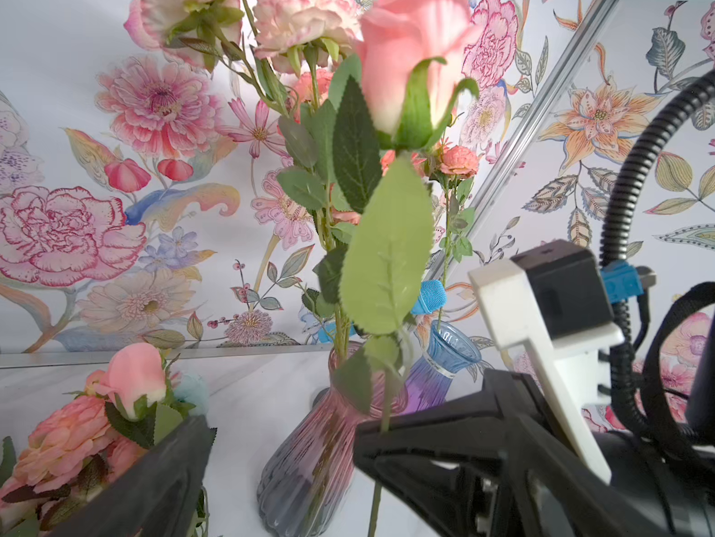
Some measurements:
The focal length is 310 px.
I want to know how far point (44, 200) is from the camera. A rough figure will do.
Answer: 0.34 metres
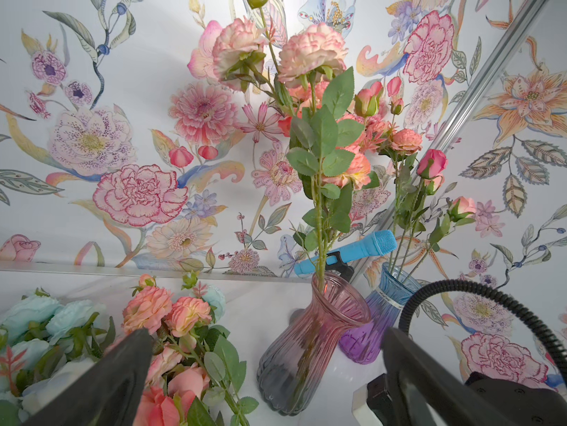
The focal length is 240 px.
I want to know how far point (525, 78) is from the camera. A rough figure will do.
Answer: 0.67 metres
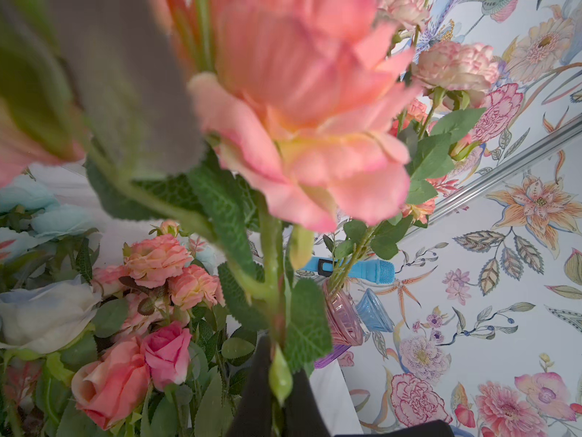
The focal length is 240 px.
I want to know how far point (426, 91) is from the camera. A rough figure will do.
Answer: 0.25 metres
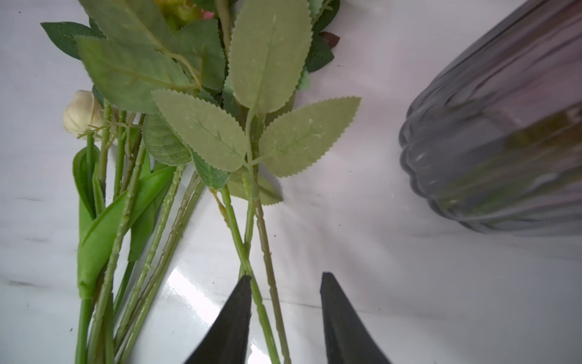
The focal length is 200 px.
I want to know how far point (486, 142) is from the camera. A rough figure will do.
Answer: 0.08 metres
